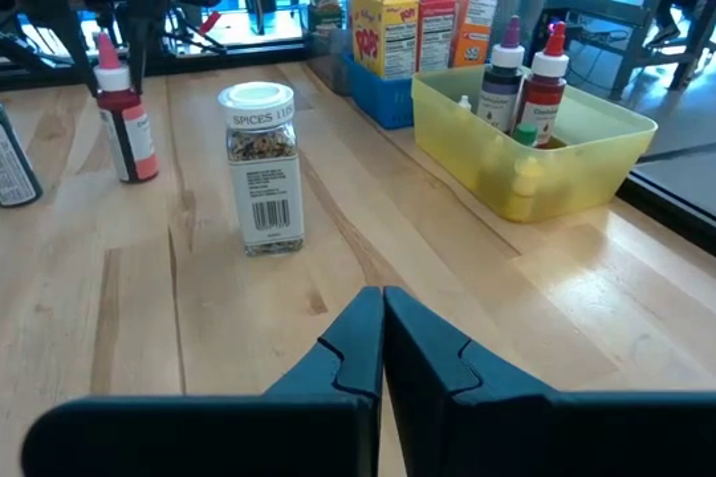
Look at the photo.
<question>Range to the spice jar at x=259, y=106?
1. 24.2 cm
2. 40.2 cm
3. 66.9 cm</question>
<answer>1</answer>
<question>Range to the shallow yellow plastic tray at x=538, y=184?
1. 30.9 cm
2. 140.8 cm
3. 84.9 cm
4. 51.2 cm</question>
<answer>1</answer>
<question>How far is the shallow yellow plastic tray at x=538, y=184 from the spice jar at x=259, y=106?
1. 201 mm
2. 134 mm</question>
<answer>1</answer>
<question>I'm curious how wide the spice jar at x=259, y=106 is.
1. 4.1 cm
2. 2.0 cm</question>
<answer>1</answer>
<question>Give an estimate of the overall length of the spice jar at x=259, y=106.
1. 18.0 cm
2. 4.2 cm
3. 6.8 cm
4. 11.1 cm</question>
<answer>4</answer>
